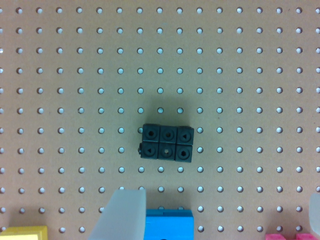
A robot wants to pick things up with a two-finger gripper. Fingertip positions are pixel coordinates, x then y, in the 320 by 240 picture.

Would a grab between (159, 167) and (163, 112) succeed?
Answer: Yes

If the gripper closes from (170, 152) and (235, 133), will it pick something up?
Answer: No

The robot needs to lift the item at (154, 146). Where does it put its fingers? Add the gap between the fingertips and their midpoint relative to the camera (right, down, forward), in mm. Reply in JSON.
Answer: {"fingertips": [[163, 165], [168, 116]], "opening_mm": 62, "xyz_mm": [6, 27, 382]}

